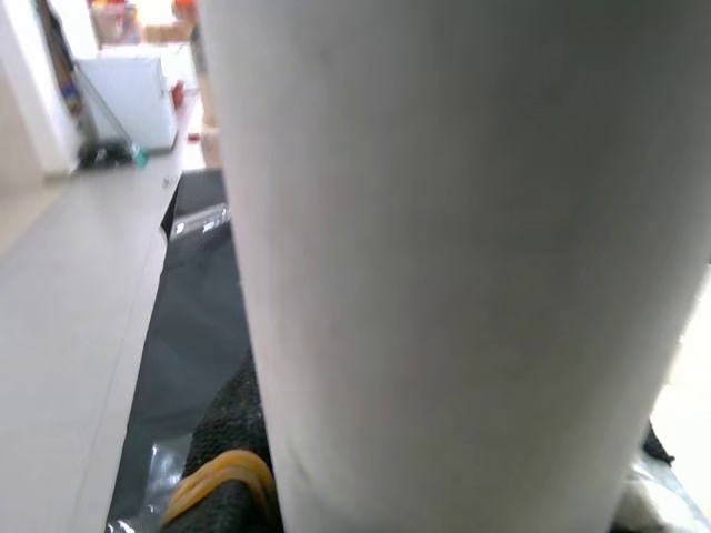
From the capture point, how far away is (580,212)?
4.6 centimetres

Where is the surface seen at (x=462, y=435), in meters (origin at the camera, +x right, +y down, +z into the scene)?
(0.014, 0.023, 0.057)

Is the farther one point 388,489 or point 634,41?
point 388,489

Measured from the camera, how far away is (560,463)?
0.060m

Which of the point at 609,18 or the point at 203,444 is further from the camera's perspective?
the point at 203,444

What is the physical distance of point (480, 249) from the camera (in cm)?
4.8

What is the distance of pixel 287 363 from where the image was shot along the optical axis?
6.2 centimetres

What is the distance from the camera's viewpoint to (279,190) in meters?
0.052

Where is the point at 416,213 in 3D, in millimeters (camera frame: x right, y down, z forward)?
(6, -5, 48)

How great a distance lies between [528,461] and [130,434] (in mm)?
422

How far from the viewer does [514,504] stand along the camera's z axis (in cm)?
6.2

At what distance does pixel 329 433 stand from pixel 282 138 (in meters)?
0.039

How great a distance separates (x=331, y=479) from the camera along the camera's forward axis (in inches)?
2.51

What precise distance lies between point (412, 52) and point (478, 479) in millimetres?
54

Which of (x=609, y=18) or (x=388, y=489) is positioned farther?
(x=388, y=489)

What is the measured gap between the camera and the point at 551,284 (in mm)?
49

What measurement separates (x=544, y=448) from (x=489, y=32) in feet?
0.166

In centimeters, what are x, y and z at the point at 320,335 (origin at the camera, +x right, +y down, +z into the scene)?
(-0.4, 1.0, 5.7)

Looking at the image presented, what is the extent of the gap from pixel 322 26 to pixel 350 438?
0.050m

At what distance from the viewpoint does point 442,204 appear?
0.047 m
